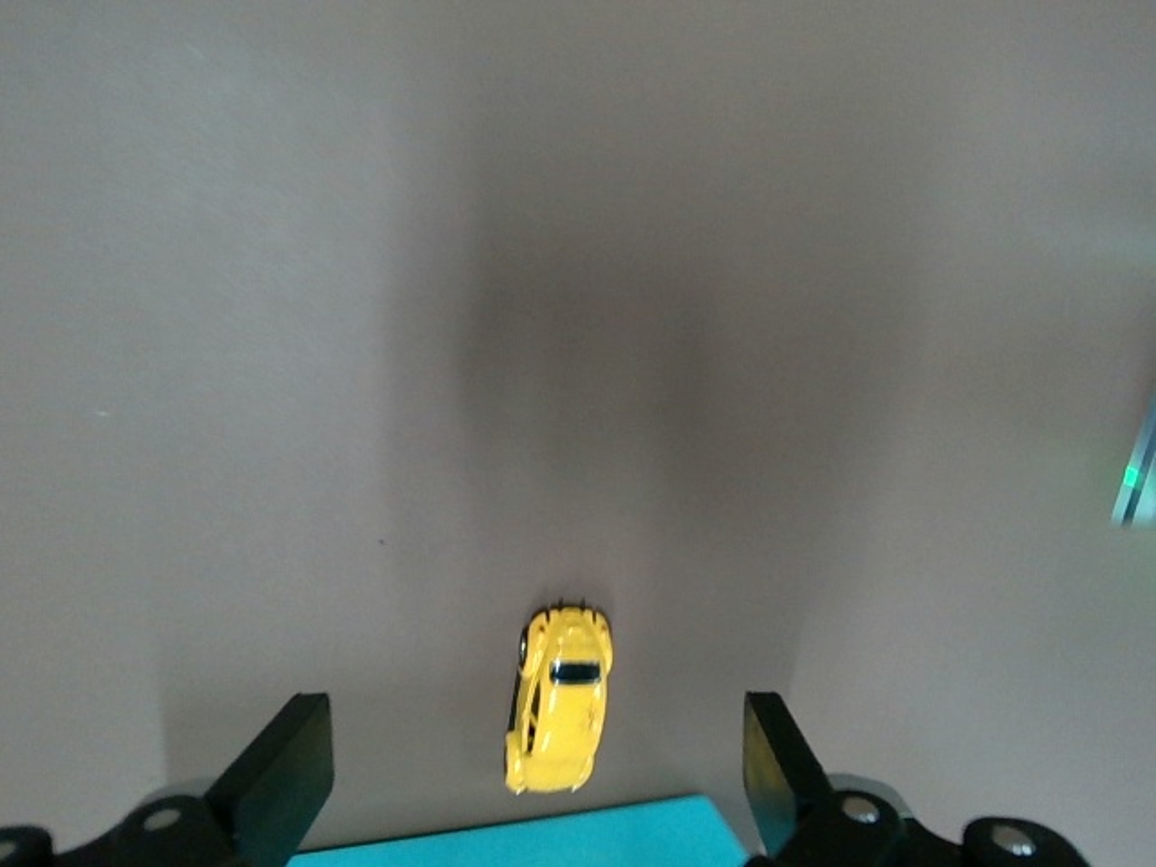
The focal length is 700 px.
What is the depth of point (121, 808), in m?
0.331
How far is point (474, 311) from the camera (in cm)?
30.5
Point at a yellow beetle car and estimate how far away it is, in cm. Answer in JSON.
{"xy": [560, 705], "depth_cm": 34.1}
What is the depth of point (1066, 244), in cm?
37.3
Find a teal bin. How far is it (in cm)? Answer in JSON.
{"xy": [542, 826], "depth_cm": 39.1}
